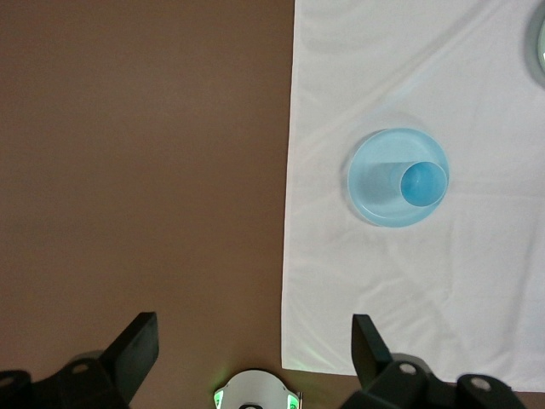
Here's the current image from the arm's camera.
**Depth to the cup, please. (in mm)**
563 mm.

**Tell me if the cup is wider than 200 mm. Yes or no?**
No.

